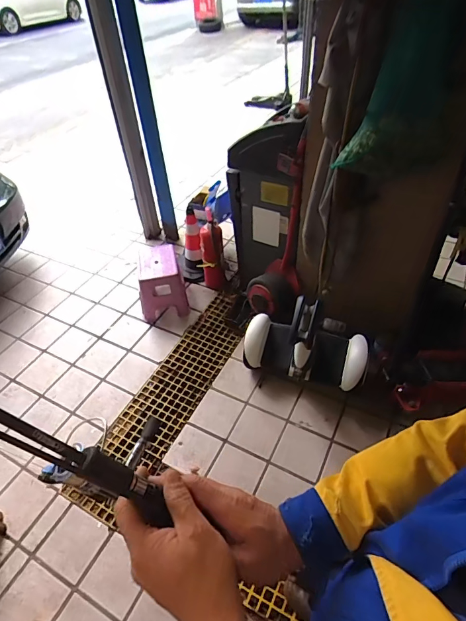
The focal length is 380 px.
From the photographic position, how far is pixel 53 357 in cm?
205.1

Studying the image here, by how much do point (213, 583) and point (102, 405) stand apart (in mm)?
1584

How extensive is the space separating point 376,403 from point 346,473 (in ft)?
4.78

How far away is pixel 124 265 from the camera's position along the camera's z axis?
2564 mm

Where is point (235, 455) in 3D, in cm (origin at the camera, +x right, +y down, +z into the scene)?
(1.0, 62.4, 162.6)

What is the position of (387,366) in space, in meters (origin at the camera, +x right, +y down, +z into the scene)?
(0.666, 0.241, 1.625)

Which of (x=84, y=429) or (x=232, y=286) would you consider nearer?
(x=84, y=429)

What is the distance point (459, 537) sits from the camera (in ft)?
0.78

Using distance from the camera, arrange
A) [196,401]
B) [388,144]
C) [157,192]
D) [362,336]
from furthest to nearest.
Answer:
[157,192] > [196,401] > [362,336] > [388,144]

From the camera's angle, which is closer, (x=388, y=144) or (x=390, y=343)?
(x=388, y=144)

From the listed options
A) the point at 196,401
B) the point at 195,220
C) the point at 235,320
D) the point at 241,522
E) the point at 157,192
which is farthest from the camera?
the point at 157,192

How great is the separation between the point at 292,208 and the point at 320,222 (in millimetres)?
205

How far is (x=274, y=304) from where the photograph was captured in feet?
6.24

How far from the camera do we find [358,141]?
1203 millimetres

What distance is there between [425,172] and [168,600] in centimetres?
149.4

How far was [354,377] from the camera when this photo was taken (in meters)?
1.62

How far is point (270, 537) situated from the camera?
36.6 cm

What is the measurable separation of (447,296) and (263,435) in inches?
46.99

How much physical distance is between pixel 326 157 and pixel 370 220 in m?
0.34

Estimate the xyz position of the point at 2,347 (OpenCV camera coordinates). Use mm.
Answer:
(-1311, 213, 2144)

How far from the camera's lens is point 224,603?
1.017 ft

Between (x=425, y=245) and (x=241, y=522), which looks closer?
(x=241, y=522)

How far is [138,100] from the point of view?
7.445ft
